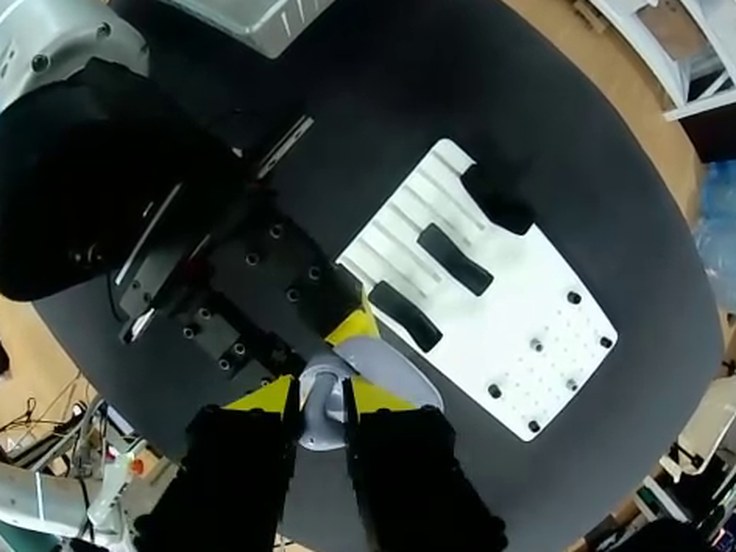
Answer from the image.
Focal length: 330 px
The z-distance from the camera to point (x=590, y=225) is 27.9 centimeters.
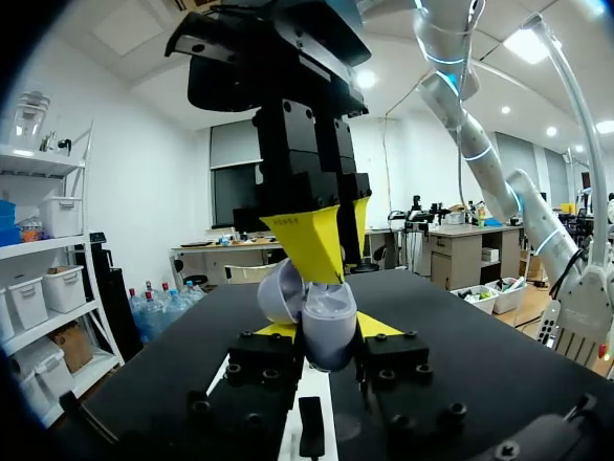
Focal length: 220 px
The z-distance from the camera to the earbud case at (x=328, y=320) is 8.4 centimeters.
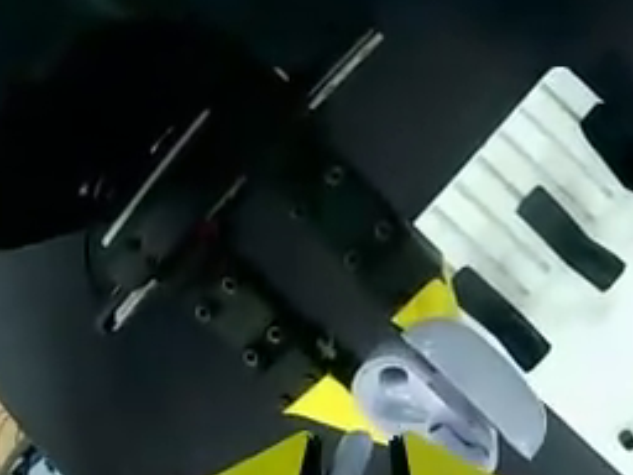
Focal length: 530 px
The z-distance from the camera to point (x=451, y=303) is 13.8 centimeters.
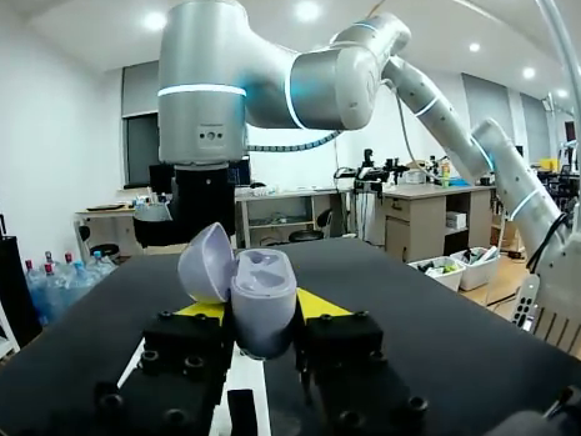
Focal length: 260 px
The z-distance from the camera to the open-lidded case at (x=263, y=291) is 9.7 centimeters.
